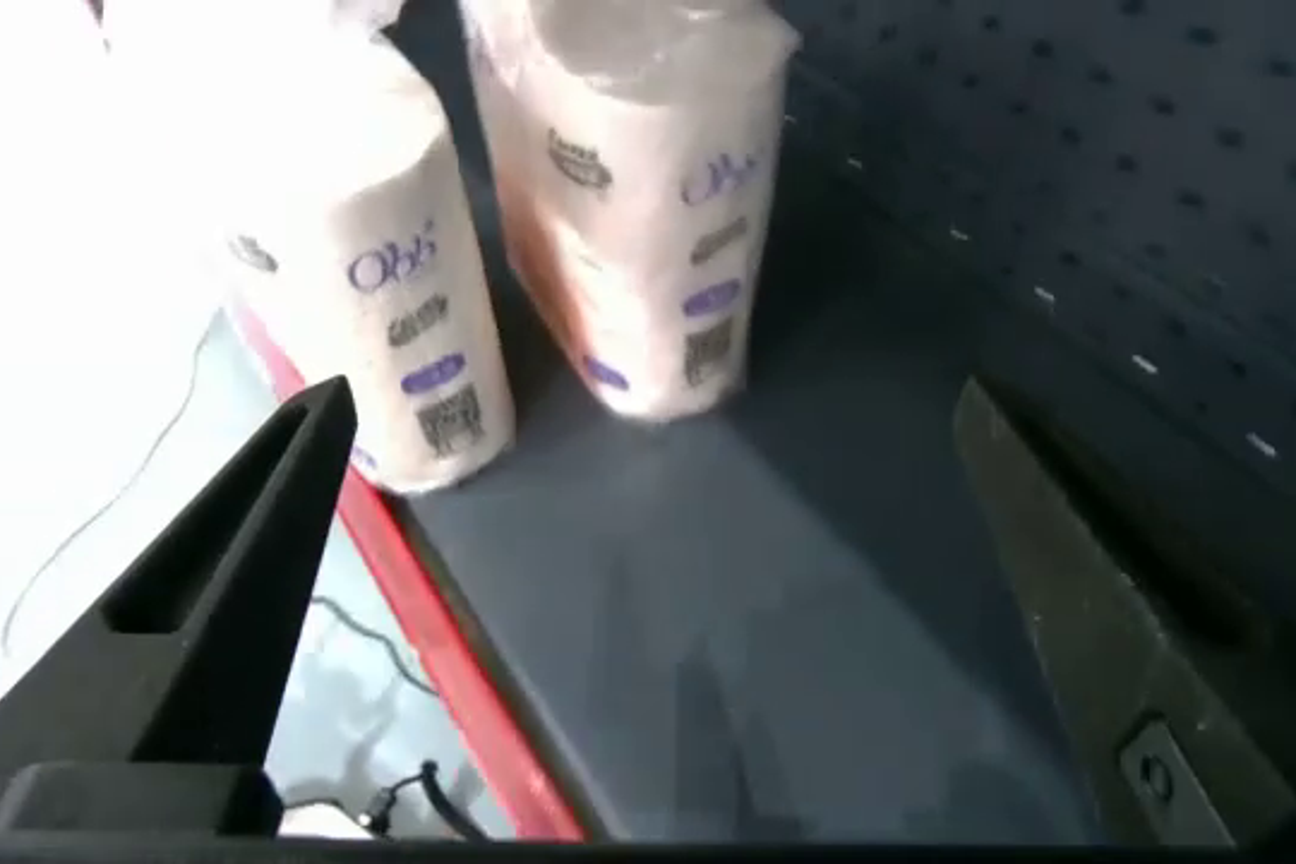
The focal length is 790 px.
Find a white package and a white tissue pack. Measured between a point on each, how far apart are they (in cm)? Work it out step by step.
White package: pixel (627, 85), depth ~ 23.3 cm
White tissue pack: pixel (349, 229), depth ~ 21.9 cm
Difference across the image ~ 9.2 cm
Depth difference = 23.3 - 21.9 = 1.4 cm
Straight-line distance = sqrt(difference across the image**2 + depth difference**2) = sqrt(9.2**2 + 1.4**2) = 9.3 cm
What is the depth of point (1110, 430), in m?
0.328
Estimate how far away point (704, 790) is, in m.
0.260
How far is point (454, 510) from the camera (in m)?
0.329
